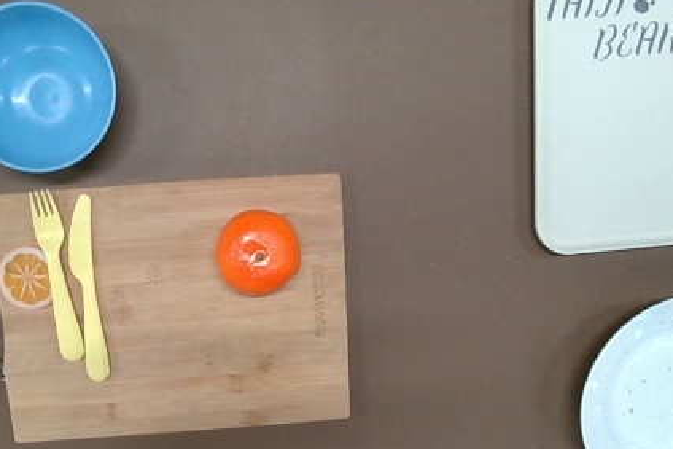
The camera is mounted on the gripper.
Quick check: is the orange @ <256, 249> more than 10 cm wide? Reply YES or NO.
NO
On screen, must the plate @ <670, 408> move down or up to reach the orange @ <256, 249>?
up
Compared with the orange @ <256, 249>, is the plate @ <670, 408> on the right or the left in the picture?
right
Toward the cutting board @ <207, 355>, does the orange @ <256, 249> need to move up or down in the image?
down
Where is the plate @ <670, 408> relative to the cutting board @ <207, 355> in the image, left or right?
right
